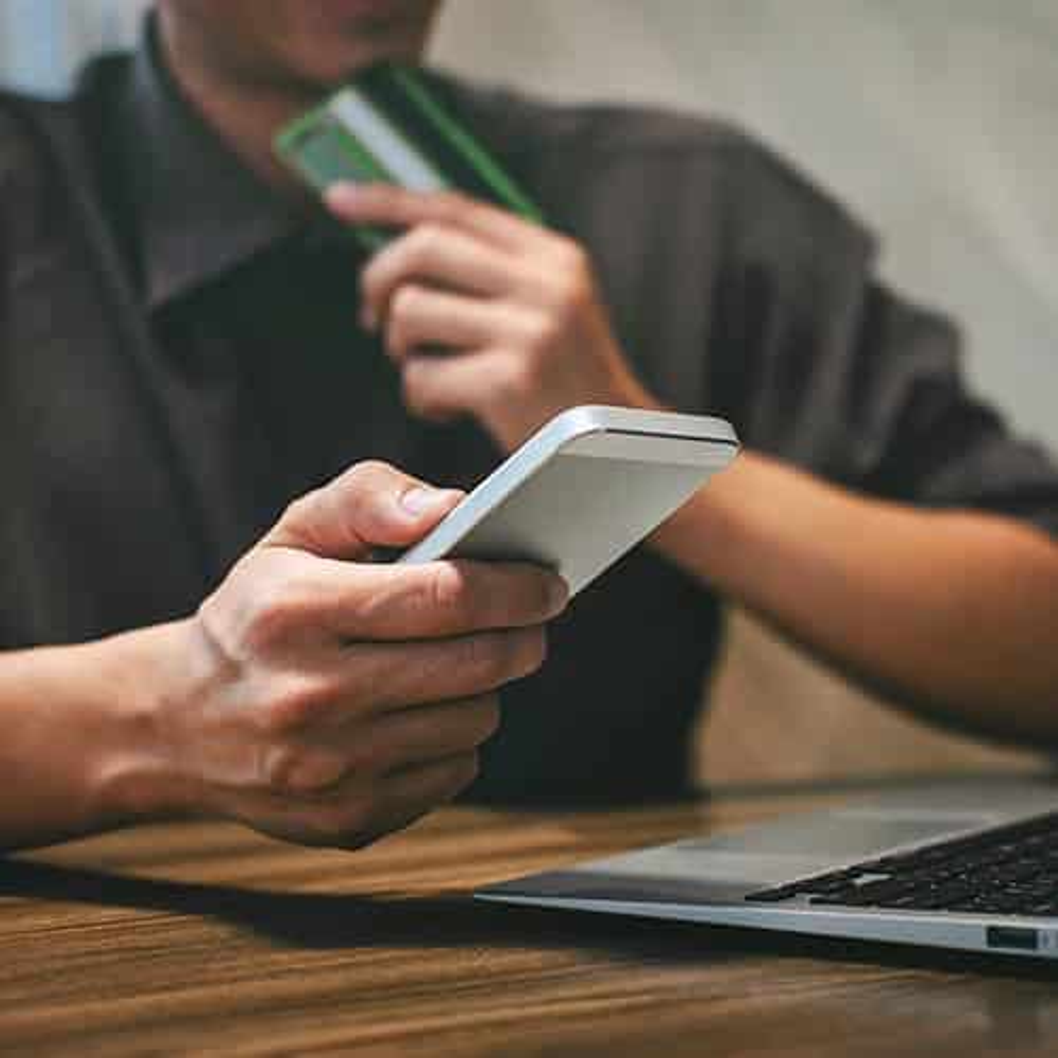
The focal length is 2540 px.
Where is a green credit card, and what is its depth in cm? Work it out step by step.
Location: (394, 144)
Opposite edges: (293, 121), (542, 214)
Apparent span = √((542 - 293)² + (214 - 121)²) = 266 px
Real span ≈ 8.0 cm
Distance from the camera = focal length × real span / apparent span = 2540 × 8.0 / 266 = 76.4 cm
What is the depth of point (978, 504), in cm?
88.9
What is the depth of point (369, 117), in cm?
75.7
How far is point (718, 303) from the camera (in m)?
0.913
